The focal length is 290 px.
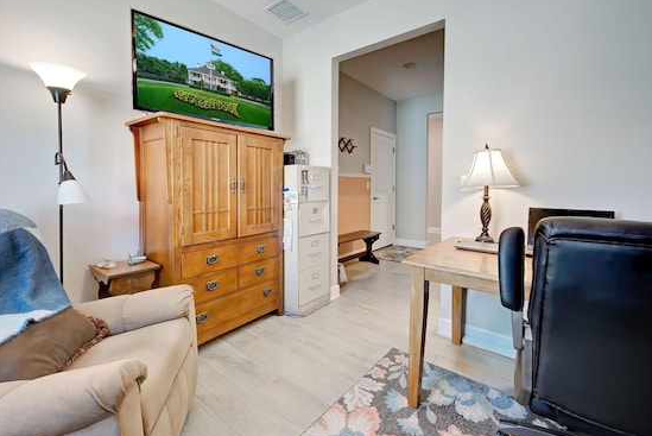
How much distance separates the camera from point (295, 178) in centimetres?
242

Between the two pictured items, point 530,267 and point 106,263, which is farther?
point 106,263

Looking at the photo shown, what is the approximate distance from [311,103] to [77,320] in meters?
2.49

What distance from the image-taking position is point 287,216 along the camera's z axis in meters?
2.48

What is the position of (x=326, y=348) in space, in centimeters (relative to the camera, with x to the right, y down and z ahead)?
(0, 90, 204)

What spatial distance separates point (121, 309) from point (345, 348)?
137 cm

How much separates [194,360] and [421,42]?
3.61 m

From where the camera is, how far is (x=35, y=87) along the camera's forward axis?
5.45ft

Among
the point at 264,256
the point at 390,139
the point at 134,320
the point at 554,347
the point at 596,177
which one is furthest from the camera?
the point at 390,139

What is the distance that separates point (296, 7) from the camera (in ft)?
8.36

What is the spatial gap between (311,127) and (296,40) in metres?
0.95

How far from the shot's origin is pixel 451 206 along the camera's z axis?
2.20m

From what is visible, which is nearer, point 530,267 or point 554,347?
point 554,347

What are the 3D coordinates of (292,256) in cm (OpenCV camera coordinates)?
(-29, 32, 251)

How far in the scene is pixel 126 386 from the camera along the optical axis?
2.50 feet

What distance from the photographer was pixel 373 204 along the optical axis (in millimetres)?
4903

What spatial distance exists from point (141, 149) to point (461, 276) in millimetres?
2177

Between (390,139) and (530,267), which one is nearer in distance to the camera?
(530,267)

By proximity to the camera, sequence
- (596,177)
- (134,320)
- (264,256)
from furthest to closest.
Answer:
(264,256), (596,177), (134,320)

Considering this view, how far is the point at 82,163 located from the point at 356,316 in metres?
2.32

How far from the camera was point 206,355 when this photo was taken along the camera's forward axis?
1.95 m

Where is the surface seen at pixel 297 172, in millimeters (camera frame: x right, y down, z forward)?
(-242, -381, 2415)

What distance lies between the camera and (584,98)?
1.69 meters
